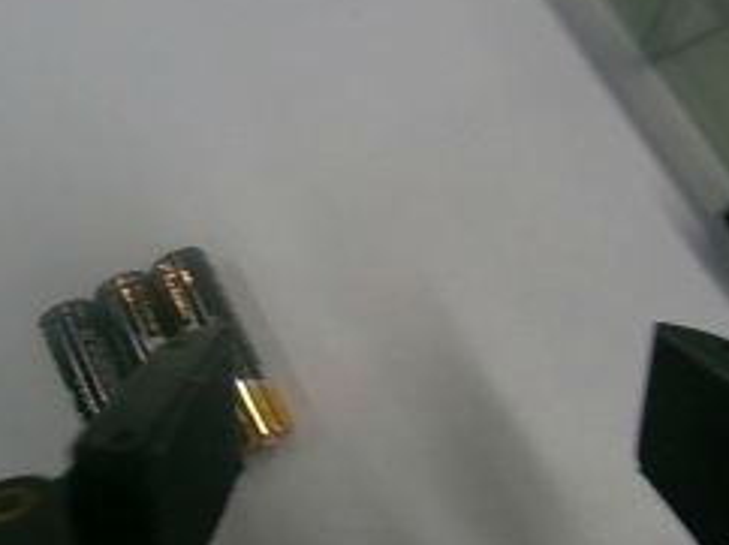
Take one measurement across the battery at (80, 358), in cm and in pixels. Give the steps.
Physical size ~ 1.4 cm
Edge pixels: (58, 369), (113, 345)
Size in pixels = sqrt((113 - 58)**2 + (369 - 345)**2) = 60 px
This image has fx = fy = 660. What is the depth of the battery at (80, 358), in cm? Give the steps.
Depth = focal length * physical size / size in pixels = 660 * 1.4 / 60 = 15.4 cm
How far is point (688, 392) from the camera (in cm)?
8.7
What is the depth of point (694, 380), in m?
0.085
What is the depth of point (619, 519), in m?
0.149
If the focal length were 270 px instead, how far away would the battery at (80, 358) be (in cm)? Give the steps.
Depth = focal length * physical size / size in pixels = 270 * 1.4 / 60 = 6.3 cm
